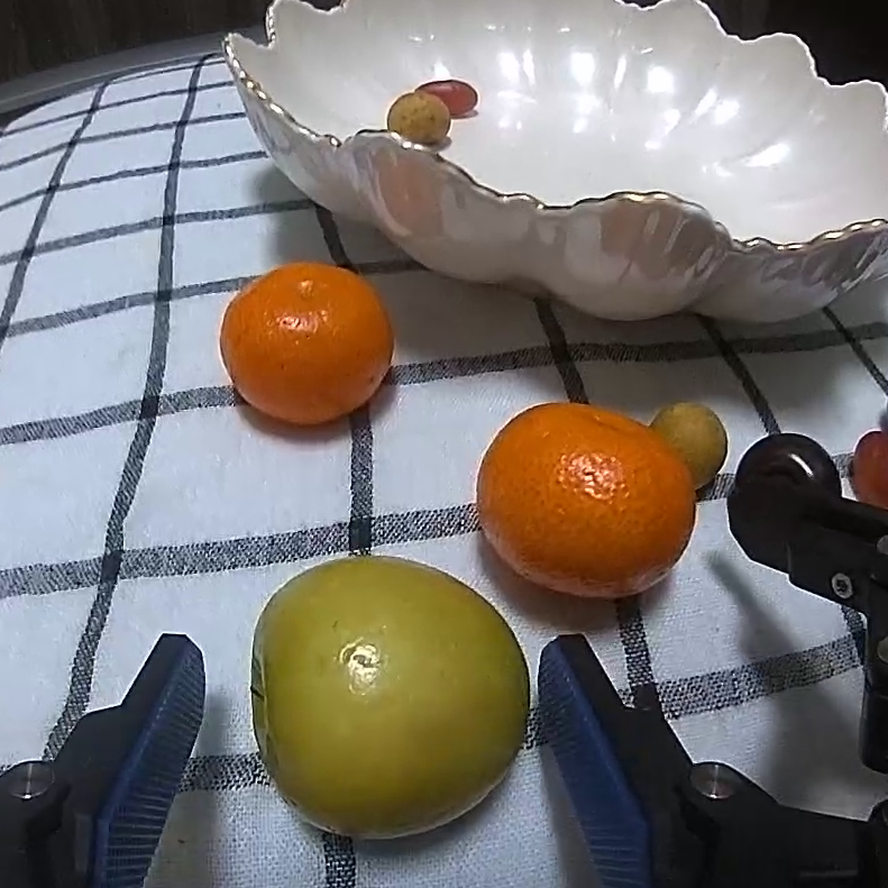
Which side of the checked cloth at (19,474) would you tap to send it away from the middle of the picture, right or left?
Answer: right
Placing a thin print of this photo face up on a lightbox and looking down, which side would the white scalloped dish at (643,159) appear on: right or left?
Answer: right
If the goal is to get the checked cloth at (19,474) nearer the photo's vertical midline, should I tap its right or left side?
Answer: left
